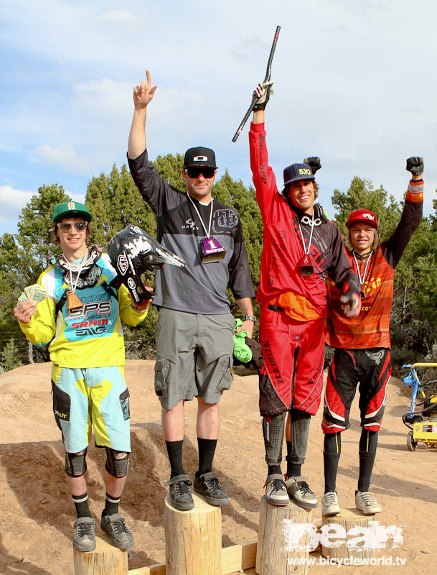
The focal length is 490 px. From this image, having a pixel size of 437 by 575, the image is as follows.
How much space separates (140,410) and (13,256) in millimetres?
14563

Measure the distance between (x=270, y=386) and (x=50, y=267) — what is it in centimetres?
166

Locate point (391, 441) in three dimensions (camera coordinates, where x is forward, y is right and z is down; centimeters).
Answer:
(942, 333, 296)

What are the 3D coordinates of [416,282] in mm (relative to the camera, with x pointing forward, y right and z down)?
(19672, 7965, -216)

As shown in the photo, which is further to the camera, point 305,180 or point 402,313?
point 402,313

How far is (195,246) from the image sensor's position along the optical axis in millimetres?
3367

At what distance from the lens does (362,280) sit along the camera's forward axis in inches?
150

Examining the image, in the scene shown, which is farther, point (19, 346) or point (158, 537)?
point (19, 346)

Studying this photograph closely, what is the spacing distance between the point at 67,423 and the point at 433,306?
15.9 meters

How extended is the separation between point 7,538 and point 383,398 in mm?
3291

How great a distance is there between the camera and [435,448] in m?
8.62

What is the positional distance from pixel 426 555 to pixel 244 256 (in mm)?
2677

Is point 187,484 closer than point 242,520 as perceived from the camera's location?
Yes

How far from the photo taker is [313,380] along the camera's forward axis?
342cm

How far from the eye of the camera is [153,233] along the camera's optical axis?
1959cm

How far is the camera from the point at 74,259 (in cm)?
319

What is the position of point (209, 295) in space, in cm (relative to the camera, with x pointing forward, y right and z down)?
(332, -6, 6)

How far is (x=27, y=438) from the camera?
657cm

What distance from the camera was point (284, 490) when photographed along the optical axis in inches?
129

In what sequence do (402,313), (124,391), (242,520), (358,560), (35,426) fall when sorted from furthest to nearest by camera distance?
1. (402,313)
2. (35,426)
3. (242,520)
4. (358,560)
5. (124,391)

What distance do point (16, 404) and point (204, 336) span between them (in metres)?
8.57

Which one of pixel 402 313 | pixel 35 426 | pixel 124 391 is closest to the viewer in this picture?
pixel 124 391

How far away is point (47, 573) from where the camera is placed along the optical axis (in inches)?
145
